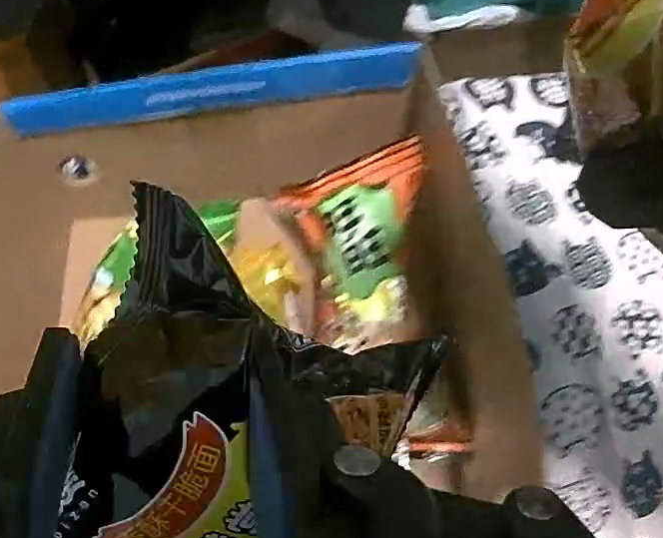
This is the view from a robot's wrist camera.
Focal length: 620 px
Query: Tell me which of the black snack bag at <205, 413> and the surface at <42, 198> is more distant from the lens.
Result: the surface at <42, 198>
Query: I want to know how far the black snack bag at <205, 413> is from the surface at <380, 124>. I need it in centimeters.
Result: 25.0 centimeters
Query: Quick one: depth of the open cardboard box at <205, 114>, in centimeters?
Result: 30.7 centimeters
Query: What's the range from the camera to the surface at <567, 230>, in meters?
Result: 0.367 meters
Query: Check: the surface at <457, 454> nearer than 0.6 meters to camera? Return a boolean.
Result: true
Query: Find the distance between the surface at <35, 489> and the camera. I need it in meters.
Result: 0.073 meters
